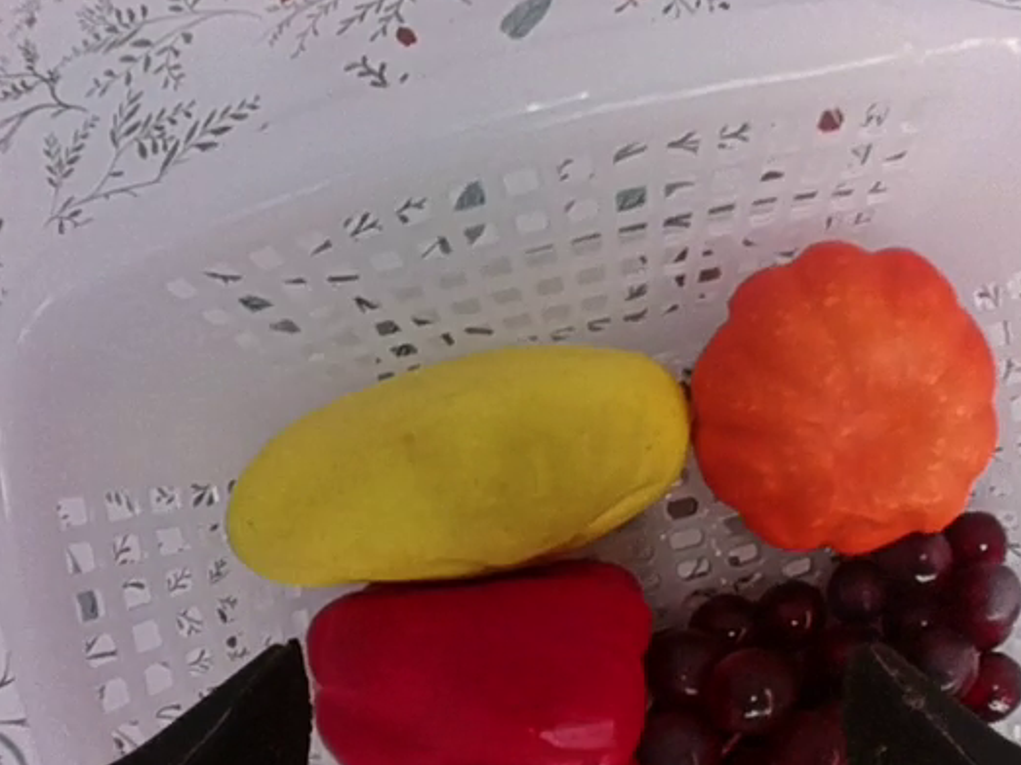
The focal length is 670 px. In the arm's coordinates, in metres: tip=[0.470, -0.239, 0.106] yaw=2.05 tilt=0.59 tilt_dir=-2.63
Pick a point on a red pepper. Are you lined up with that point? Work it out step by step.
Red pepper: pixel (483, 691)
Spot straight below the gripper: (582, 630)
Gap right in the picture ≈ -0.021 m
Gap up in the picture ≈ -0.014 m
Picture right, in the arm's axes = (cos(yaw), sin(yaw)) = (cos(2.05), sin(2.05)) = (-0.461, 0.887)
Picture up, in the arm's axes = (-sin(yaw), cos(yaw)) = (-0.887, -0.461)
Move = gap right × picture right + gap up × picture up = -0.021 × (-0.461, 0.887) + (-0.014) × (-0.887, -0.461) = (0.022, -0.012) m
New position = tip + move = (0.470, -0.239) + (0.022, -0.012) = (0.492, -0.251) m
Length of the move = √(0.022² + (-0.012)²) = 0.025 m
Lined up (within 0.02 m)? 0.025 ≥ 0.02, so no
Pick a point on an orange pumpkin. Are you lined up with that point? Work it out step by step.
Orange pumpkin: pixel (848, 389)
Spot straight below the gripper: (582, 630)
Gap right in the picture ≈ 0.057 m
Gap up in the picture ≈ 0.049 m
Picture right, in the arm's axes = (cos(yaw), sin(yaw)) = (cos(2.05), sin(2.05)) = (-0.461, 0.887)
Picture up, in the arm's axes = (-sin(yaw), cos(yaw)) = (-0.887, -0.461)
Move = gap right × picture right + gap up × picture up = 0.057 × (-0.461, 0.887) + 0.049 × (-0.887, -0.461) = (-0.070, 0.028) m
New position = tip + move = (0.470, -0.239) + (-0.070, 0.028) = (0.400, -0.211) m
Length of the move = √((-0.070)² + 0.028²) = 0.075 m
Lined up (within 0.02 m)? 0.075 ≥ 0.02, so no
